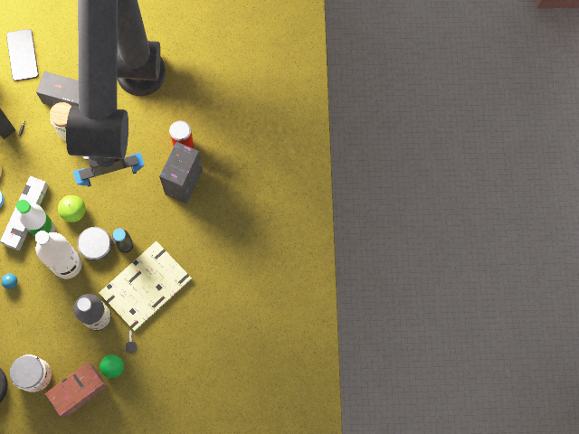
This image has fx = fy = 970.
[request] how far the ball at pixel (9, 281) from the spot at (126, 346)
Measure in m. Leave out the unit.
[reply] 0.33
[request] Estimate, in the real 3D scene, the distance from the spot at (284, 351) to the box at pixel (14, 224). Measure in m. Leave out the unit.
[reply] 0.75
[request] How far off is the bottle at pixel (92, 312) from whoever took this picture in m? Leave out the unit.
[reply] 2.26
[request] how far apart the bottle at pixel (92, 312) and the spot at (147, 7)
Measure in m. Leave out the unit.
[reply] 0.88
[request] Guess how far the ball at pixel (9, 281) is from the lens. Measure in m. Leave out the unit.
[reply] 2.40
